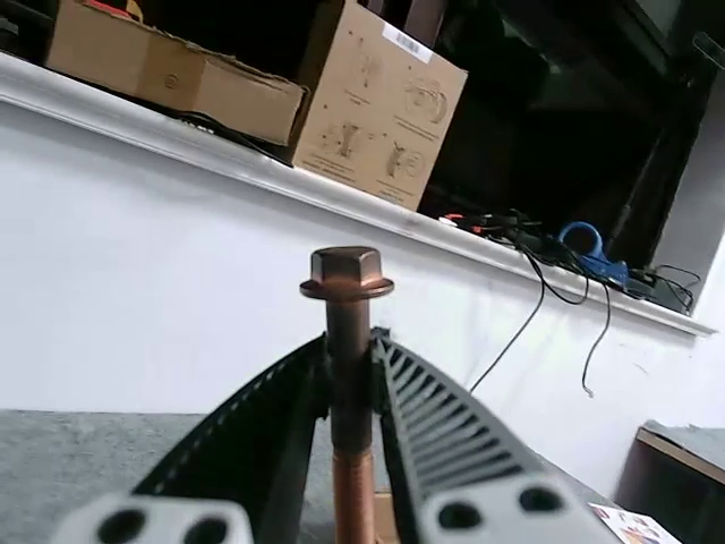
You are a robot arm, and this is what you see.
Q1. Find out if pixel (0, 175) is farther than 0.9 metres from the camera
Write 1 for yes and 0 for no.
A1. 0

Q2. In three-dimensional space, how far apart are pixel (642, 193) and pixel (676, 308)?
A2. 0.263 metres

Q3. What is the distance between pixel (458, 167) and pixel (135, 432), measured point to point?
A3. 0.582 metres

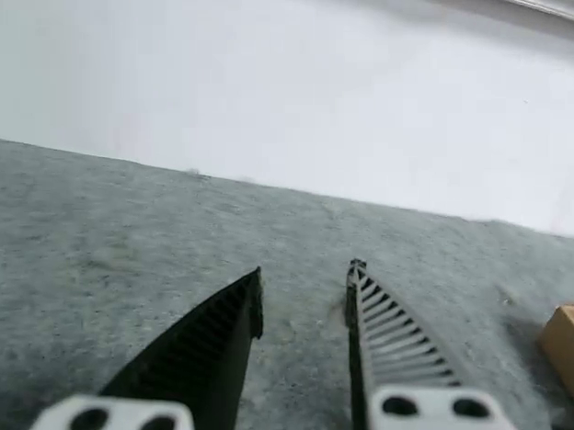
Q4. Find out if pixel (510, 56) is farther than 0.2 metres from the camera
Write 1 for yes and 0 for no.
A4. 1

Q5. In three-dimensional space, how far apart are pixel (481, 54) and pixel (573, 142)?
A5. 0.170 metres

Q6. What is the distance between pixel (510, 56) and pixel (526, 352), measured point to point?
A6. 0.285 metres

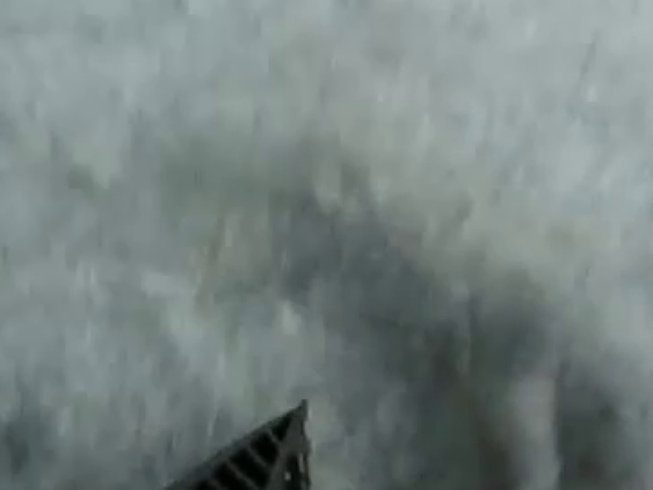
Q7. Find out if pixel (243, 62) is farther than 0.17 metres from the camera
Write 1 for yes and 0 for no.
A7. 1

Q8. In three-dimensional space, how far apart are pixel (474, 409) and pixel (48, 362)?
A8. 0.100 metres

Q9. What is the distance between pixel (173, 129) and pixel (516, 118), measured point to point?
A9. 0.106 metres

